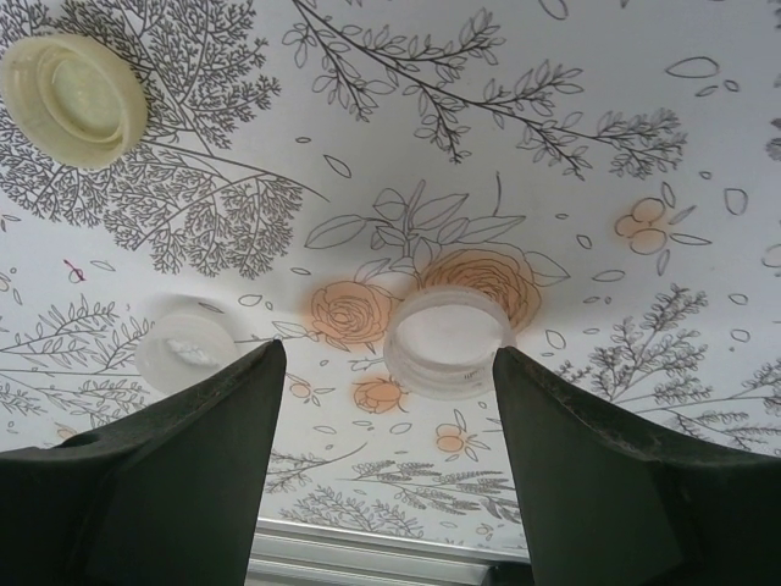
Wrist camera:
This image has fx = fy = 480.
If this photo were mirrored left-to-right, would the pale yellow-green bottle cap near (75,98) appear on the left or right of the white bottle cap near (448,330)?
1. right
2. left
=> 1
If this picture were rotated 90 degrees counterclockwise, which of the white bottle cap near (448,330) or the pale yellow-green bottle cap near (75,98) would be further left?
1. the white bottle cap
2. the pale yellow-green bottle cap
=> 2
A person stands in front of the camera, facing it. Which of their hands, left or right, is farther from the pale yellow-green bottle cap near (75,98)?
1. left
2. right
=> 1
